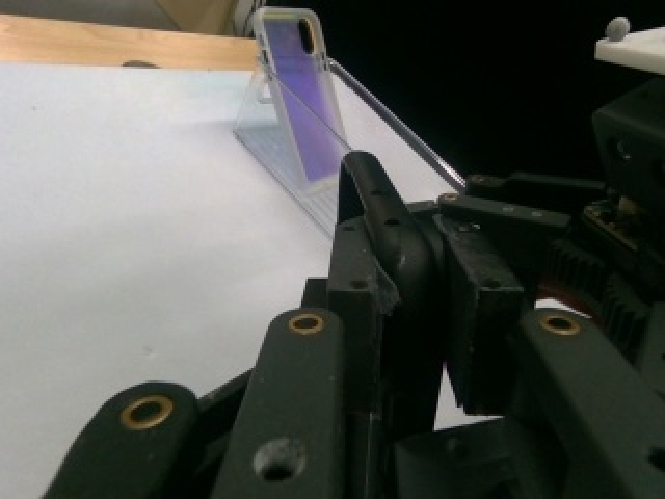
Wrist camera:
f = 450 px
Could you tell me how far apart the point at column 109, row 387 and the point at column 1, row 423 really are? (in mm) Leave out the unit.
41
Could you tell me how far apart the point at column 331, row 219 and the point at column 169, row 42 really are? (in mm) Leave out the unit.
297
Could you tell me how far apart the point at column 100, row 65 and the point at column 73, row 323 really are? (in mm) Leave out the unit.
292
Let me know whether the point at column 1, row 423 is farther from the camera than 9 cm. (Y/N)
Y
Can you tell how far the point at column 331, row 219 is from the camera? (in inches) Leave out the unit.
15.1
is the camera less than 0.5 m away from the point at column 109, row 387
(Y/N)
Y
